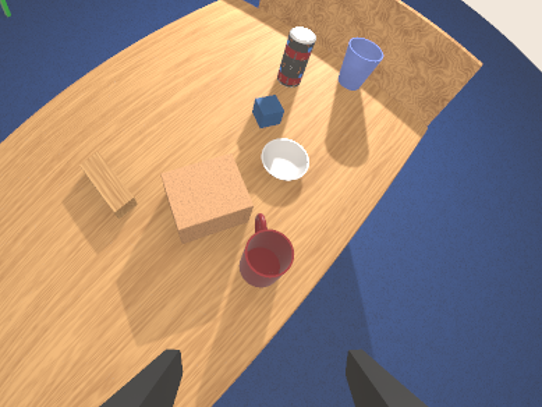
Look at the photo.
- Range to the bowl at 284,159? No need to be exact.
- 59cm
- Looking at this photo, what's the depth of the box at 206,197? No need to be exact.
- 46cm
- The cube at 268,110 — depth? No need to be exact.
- 58cm
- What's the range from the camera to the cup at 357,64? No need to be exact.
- 63cm
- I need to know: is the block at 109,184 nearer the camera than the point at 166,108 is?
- yes
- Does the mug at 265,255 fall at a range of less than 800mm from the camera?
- yes
